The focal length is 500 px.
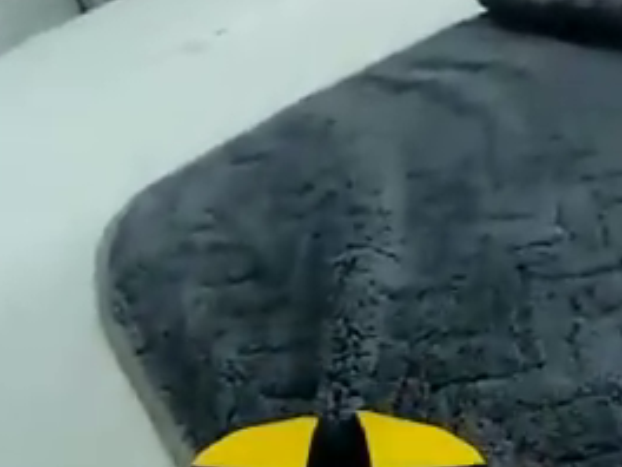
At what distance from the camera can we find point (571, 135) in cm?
18.6

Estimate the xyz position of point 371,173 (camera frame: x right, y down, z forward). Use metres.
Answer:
(0.024, -0.024, 0.196)

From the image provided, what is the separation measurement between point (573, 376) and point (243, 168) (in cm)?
15.7

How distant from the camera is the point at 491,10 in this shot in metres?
0.32

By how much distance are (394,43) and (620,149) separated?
191 millimetres

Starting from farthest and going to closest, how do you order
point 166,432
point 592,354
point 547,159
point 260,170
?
point 260,170
point 547,159
point 166,432
point 592,354

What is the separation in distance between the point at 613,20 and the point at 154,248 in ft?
0.95

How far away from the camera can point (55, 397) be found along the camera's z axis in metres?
0.16

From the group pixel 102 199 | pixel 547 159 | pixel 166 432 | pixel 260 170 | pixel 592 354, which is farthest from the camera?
pixel 102 199

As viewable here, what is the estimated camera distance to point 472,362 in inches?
4.94

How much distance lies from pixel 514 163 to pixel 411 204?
0.05 metres

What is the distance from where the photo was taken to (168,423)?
14.1 cm

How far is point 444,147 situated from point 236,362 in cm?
12.1

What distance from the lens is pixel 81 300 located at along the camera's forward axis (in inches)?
7.64

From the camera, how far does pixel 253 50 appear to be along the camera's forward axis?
14.82 inches

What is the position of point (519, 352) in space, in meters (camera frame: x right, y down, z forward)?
(0.055, 0.033, 0.123)

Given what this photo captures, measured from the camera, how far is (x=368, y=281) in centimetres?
15.2

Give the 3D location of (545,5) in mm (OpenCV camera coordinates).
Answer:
(155, -149, 280)

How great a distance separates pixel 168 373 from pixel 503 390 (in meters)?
0.10

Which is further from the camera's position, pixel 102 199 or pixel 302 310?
pixel 102 199

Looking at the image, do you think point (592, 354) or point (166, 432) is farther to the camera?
point (166, 432)

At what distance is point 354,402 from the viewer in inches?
4.92
